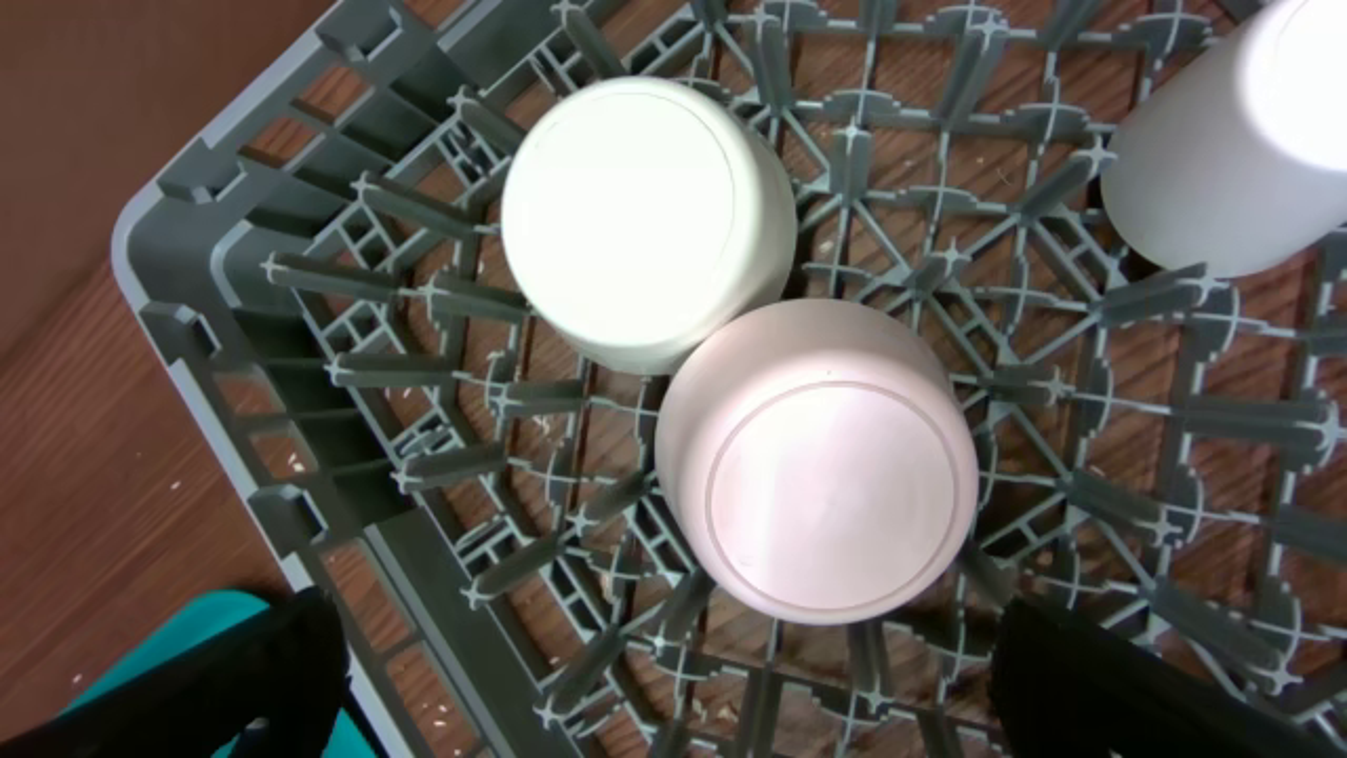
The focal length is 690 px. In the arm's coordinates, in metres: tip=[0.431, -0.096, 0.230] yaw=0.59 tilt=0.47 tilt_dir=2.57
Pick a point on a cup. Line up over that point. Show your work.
Cup: pixel (815, 460)
Spot straight below the gripper: (749, 485)
Error right in the image ≈ 0.021 m
Error up in the image ≈ 0.009 m
Image right, in the arm's axes = (cos(yaw), sin(yaw)) = (cos(0.59), sin(0.59)) = (0.831, 0.556)
Image up, in the arm's axes = (-sin(yaw), cos(yaw)) = (-0.556, 0.831)
Move = error right * image right + error up * image up = 0.021 * (0.831, 0.556) + 0.009 * (-0.556, 0.831) = (0.012, 0.019) m
New position = tip + move = (0.431, -0.096) + (0.012, 0.019) = (0.443, -0.077) m
Length of the move = sqrt(0.012^2 + 0.019^2) = 0.022 m
Lined up before the move (within 0.02 m)? 0.022 >= 0.02, so no
